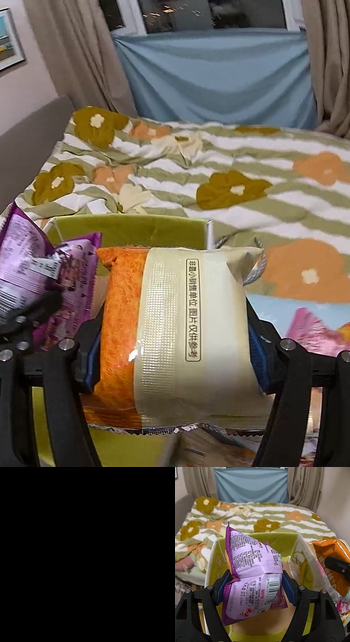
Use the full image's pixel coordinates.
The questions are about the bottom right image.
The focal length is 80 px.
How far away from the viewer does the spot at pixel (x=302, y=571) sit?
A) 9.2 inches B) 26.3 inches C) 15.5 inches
A) 9.2 inches

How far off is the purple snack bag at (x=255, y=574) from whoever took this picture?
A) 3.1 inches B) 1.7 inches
A) 3.1 inches

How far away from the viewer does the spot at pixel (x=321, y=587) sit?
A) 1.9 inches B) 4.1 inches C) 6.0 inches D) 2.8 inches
C) 6.0 inches

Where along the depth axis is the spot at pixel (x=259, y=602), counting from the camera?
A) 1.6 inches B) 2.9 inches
B) 2.9 inches

